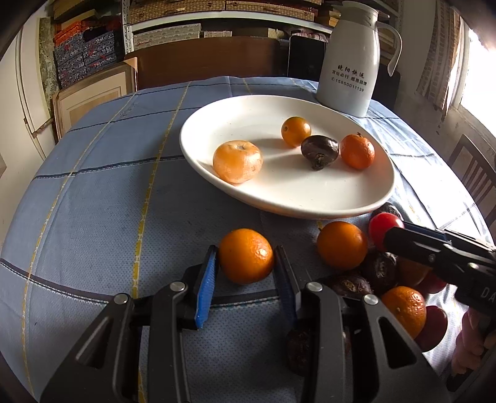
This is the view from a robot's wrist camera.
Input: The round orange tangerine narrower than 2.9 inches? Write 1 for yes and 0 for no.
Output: 1
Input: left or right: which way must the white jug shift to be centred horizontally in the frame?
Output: Left.
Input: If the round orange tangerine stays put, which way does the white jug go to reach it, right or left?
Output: Left.
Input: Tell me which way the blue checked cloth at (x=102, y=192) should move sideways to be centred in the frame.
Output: Right.
